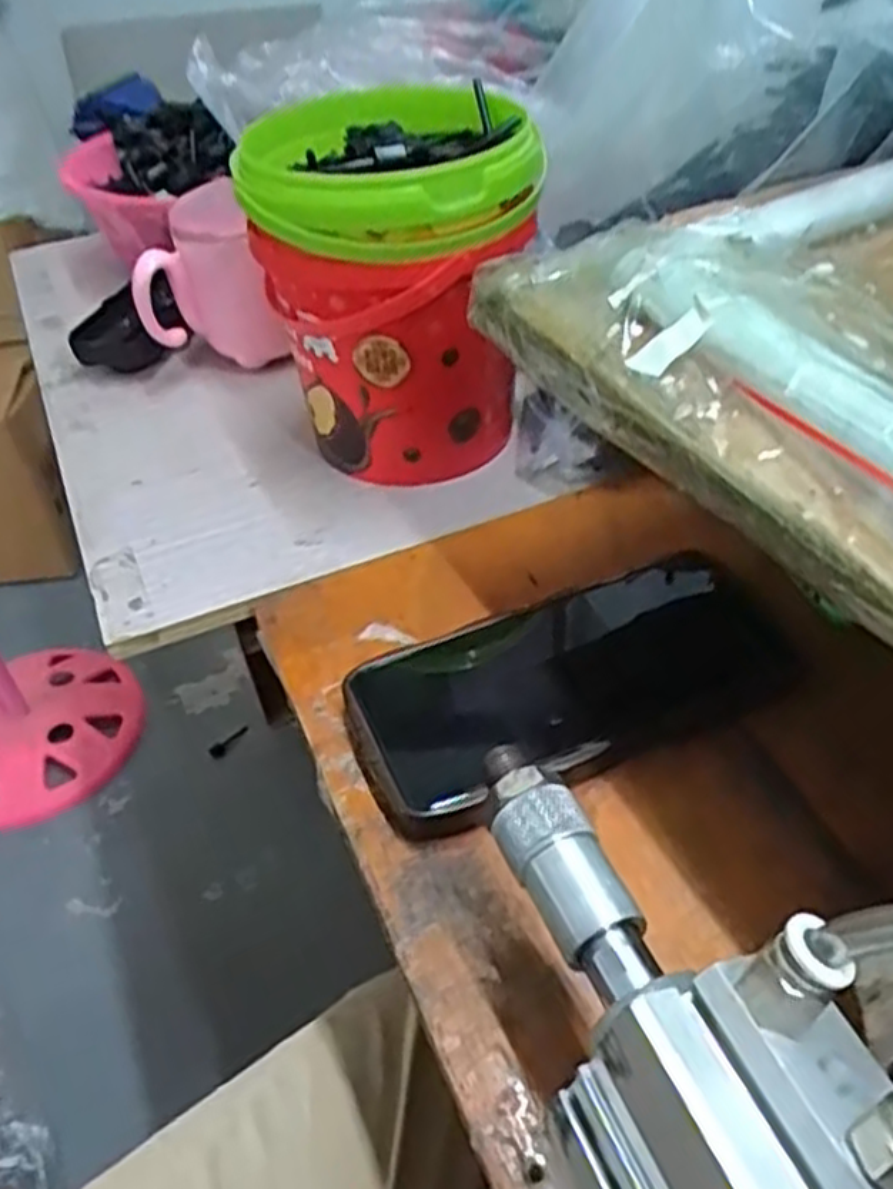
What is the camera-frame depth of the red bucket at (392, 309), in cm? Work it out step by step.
Opposite edges: (387, 86), (387, 484)
Physical size across the view ≈ 19.5 cm
Apparent size = 484 - 86 = 398 px
Focal length ≈ 950 px
Distance from the camera = focal length × physical size / apparent size = 950 × 19.5 / 398 = 46.5 cm
